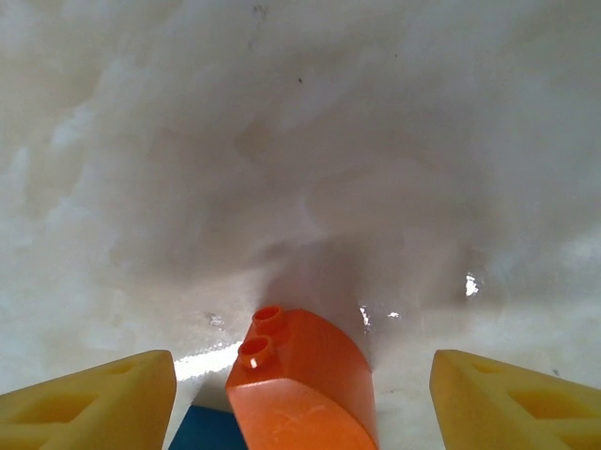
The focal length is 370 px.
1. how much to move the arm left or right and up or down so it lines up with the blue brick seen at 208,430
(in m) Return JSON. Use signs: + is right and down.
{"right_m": -0.031, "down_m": 0.040}
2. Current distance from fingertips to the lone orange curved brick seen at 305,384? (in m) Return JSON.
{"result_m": 0.009}
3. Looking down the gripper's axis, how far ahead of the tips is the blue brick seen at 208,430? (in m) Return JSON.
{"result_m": 0.011}
